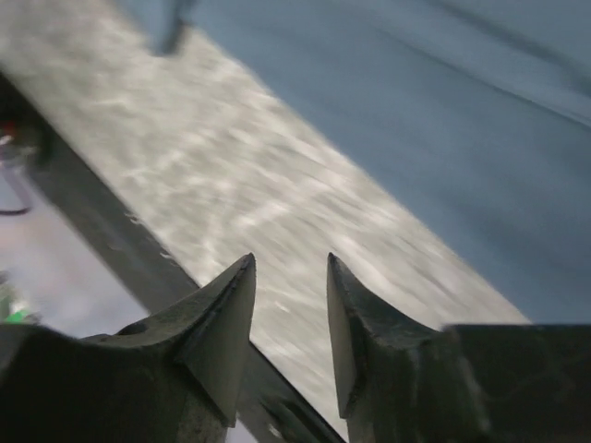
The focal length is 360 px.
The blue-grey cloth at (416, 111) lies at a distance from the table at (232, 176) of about 16 centimeters.
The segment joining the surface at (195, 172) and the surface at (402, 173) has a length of 18 centimeters.
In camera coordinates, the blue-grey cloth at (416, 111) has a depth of 20 centimeters.
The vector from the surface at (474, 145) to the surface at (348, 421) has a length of 16 centimeters.
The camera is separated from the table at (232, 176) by 30 centimeters.
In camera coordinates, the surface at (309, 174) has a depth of 25 centimeters.
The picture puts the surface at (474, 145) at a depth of 19 centimeters.
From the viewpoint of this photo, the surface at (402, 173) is 22 centimeters away.
